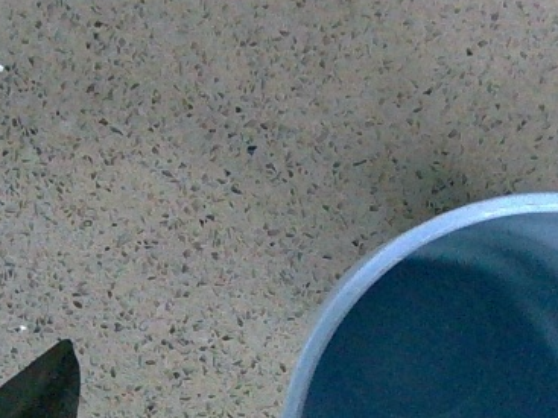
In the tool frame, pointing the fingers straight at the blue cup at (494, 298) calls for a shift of 6.1 centimeters to the right and 4.0 centimeters down.
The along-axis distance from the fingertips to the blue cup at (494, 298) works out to 7.3 centimeters.
